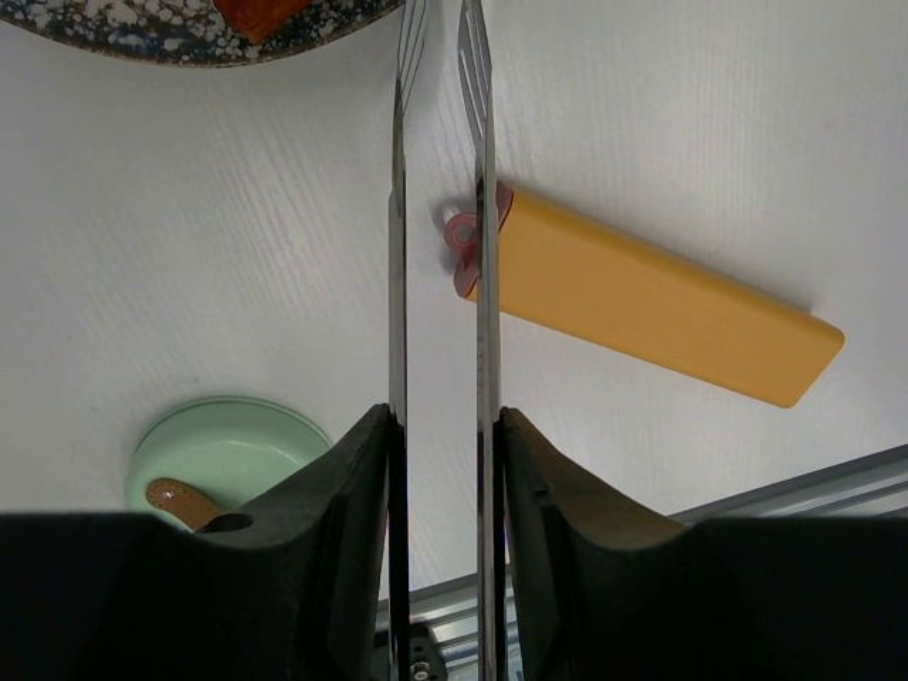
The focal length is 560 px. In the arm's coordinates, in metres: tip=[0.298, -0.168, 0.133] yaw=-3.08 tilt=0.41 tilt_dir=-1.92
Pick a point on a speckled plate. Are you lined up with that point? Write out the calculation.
Speckled plate: at (159, 31)
Spot straight below the gripper: (408, 263)
Error right in the picture ~ -0.082 m
Error up in the picture ~ 0.092 m
Picture right, in the arm's axes = (cos(yaw), sin(yaw)) = (cos(-3.08), sin(-3.08)) = (-0.998, -0.062)
Picture up, in the arm's axes = (-sin(yaw), cos(yaw)) = (0.062, -0.998)
Move = error right * picture right + error up * picture up = -0.082 * (-0.998, -0.062) + 0.092 * (0.062, -0.998) = (0.088, -0.087) m
New position = tip + move = (0.298, -0.168) + (0.088, -0.087) = (0.386, -0.255) m
Length of the move = sqrt(0.088**2 + (-0.087)**2) = 0.124 m
Lined up (within 0.02 m)? 0.124 >= 0.02, so no
